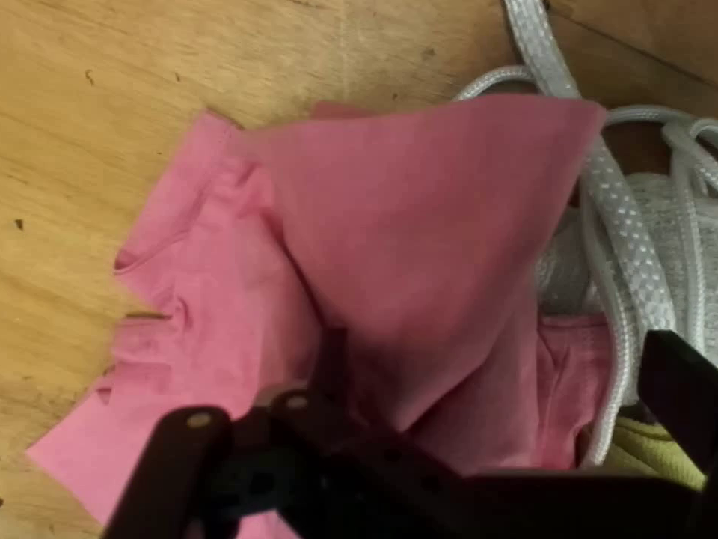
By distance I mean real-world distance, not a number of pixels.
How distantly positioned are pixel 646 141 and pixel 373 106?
0.11 metres

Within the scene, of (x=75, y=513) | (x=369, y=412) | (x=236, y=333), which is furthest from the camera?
(x=75, y=513)

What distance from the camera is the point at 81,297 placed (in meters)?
0.26

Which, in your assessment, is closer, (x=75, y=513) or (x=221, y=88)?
(x=221, y=88)

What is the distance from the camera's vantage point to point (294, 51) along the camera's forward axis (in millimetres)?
223

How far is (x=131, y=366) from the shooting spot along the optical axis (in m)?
0.26

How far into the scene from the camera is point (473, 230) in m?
0.16

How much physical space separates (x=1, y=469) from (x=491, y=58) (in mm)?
300

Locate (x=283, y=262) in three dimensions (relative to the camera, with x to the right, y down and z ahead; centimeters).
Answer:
(-2.7, -0.3, 20.1)

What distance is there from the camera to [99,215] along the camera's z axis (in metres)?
0.25

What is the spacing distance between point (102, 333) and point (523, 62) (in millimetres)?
220

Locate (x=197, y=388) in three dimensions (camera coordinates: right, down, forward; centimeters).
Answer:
(-7.2, 5.3, 25.0)

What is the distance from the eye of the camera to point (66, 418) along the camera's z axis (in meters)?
0.27

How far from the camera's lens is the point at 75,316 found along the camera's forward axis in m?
0.26

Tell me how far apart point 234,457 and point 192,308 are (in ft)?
0.47

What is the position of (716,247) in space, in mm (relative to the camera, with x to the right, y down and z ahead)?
(128, -8, 189)

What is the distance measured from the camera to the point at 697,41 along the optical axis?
0.21 m

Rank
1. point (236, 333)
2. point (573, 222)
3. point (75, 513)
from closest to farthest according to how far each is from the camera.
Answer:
point (573, 222) < point (236, 333) < point (75, 513)

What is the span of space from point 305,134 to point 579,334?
0.435 ft

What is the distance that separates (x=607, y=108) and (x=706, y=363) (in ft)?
0.42

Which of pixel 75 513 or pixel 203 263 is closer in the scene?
pixel 203 263

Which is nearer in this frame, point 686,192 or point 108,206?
point 686,192

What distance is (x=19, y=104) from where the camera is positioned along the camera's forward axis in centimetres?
23.6
